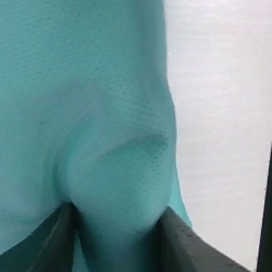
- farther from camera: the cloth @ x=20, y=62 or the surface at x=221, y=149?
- the surface at x=221, y=149
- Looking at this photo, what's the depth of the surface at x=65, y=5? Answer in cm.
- 13.0 centimetres
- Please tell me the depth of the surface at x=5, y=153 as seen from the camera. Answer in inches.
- 5.5 inches
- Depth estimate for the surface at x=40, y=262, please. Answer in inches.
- 3.6 inches
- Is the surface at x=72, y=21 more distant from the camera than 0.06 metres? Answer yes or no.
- yes
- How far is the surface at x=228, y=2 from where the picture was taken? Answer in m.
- 0.203 metres
